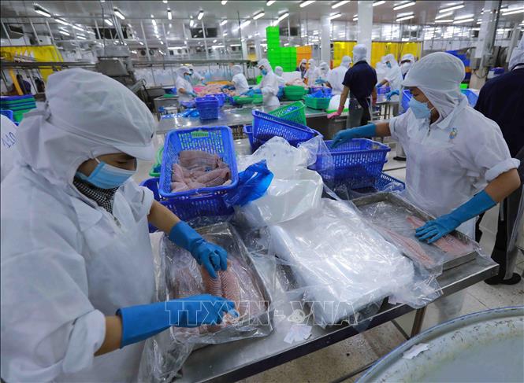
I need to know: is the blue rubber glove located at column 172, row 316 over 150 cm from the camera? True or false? False.
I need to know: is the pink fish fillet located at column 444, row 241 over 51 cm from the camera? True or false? True.
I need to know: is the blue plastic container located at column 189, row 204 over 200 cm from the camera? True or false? False.
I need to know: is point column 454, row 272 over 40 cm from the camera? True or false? True.
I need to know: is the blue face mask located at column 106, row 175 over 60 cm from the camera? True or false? True.
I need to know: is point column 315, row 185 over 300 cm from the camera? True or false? False.
